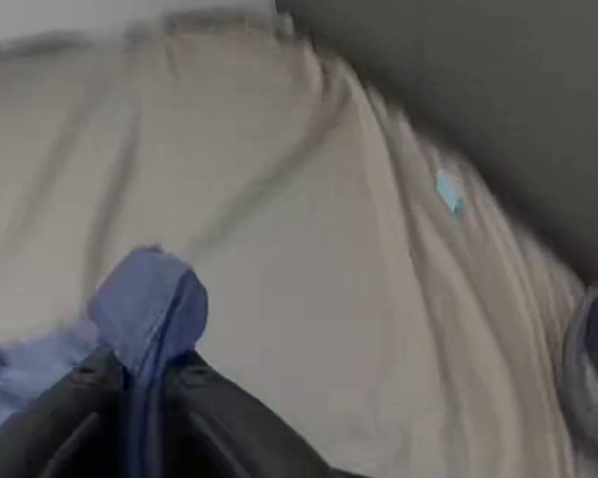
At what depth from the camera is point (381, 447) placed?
1.033ft

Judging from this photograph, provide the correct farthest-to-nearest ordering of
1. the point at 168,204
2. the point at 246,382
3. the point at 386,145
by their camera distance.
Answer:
the point at 386,145 → the point at 168,204 → the point at 246,382

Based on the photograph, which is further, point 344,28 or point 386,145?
point 344,28

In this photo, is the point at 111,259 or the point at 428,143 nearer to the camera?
the point at 111,259

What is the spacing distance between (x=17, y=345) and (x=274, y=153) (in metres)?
0.41

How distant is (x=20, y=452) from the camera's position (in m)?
0.06

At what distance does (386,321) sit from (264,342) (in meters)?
0.12

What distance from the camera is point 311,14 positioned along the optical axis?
93.0 cm

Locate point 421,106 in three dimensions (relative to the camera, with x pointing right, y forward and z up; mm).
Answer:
(210, 652, 202)

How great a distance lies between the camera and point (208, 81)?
75.2 centimetres

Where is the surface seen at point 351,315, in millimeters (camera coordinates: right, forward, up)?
(52, 402, -72)

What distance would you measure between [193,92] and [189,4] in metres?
0.58

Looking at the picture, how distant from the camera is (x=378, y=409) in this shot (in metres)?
0.34

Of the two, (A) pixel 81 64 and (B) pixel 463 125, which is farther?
(A) pixel 81 64

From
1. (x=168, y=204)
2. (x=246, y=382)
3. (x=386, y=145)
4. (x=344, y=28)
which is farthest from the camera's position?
(x=344, y=28)

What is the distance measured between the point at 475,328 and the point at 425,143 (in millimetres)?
331

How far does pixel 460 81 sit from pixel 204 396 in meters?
0.58

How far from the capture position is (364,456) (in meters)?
0.31

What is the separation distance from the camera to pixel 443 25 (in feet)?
1.77

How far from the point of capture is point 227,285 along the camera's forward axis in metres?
0.41

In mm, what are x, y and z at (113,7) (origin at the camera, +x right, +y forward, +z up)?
(-505, 995, 683)

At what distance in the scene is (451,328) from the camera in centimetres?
40.0

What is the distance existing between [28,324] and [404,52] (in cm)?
66.7
